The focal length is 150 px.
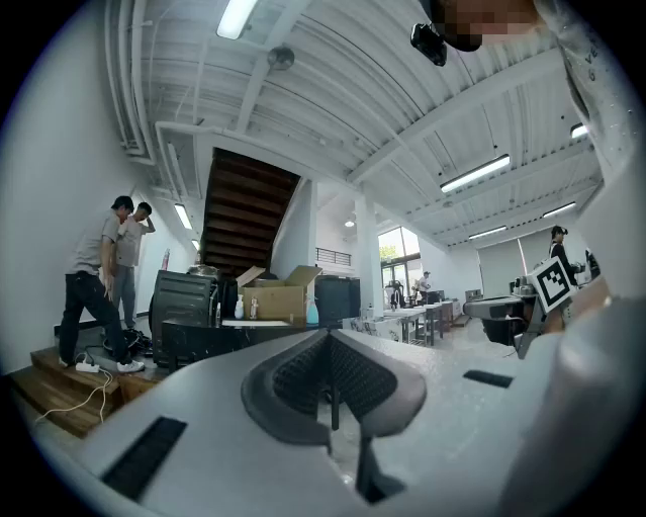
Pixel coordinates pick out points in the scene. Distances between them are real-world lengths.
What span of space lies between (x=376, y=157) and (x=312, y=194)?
1.015 metres

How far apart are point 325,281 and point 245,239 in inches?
69.32

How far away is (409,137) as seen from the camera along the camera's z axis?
1.352 metres

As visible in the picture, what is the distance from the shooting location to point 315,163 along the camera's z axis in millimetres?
1844

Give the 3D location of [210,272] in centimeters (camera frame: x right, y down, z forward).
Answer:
(-158.6, 20.3, 188.1)

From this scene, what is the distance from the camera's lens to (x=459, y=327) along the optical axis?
3195 mm

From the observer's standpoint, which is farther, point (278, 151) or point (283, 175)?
point (283, 175)

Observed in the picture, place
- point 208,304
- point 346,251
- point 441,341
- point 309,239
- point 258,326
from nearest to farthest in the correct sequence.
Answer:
point 258,326
point 208,304
point 309,239
point 441,341
point 346,251

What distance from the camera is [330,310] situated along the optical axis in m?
1.855

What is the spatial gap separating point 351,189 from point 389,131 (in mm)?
1038

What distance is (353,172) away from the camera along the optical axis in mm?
2145

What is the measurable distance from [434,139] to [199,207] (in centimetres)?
436.6

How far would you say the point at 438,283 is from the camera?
5.066 m

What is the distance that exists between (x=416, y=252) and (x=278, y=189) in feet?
15.040

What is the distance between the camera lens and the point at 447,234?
4009 millimetres

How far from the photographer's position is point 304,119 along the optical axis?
1.380 meters

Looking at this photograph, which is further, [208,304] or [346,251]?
[346,251]

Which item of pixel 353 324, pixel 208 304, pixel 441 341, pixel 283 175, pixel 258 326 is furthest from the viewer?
pixel 441 341

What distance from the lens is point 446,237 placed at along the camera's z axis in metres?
4.061

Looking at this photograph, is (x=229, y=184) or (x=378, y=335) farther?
(x=229, y=184)

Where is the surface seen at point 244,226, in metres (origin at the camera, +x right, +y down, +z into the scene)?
(-1.367, -0.560, 2.451)

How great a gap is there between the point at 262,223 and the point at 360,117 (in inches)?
81.53

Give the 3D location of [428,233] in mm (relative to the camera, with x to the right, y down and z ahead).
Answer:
(3116, -747, 3976)
